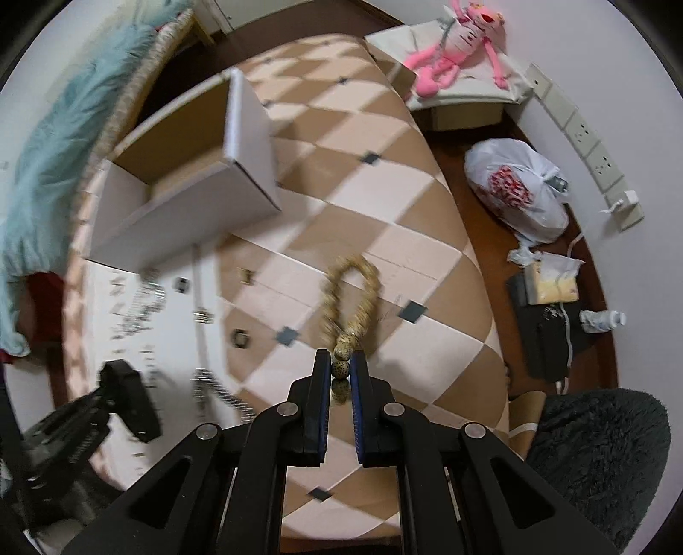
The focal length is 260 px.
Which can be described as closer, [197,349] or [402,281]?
[402,281]

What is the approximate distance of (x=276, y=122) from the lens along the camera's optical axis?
0.711ft

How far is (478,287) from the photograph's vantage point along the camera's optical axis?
0.514 ft

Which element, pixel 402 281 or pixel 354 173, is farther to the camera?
pixel 354 173

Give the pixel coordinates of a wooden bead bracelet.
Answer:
(350, 295)

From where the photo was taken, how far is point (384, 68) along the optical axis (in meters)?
0.286

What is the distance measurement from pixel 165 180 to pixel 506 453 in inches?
13.77

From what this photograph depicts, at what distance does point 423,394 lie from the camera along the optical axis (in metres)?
0.151

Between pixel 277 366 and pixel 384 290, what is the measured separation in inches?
3.50

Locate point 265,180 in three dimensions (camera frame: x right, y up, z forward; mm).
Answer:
(-54, 81, 176)

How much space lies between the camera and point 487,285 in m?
0.565

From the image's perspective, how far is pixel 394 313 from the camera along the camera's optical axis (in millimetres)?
164

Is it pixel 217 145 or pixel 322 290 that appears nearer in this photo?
pixel 322 290

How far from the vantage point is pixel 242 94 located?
0.490ft

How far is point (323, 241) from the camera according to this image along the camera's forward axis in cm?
18.2

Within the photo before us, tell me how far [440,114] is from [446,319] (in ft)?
2.022

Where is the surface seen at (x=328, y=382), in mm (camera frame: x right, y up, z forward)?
(-4, -34, 94)

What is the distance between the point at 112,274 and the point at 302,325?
26.4cm
